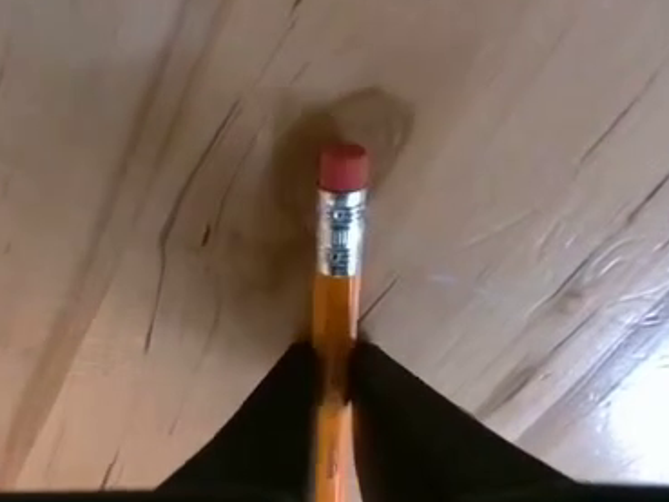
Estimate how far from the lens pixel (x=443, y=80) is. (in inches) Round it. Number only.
3
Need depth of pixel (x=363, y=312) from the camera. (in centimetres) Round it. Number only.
11
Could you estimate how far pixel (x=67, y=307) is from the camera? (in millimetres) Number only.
99
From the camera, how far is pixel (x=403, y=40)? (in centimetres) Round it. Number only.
8
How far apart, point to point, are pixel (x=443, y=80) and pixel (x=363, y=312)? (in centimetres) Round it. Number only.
4
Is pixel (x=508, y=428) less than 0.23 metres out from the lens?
Yes
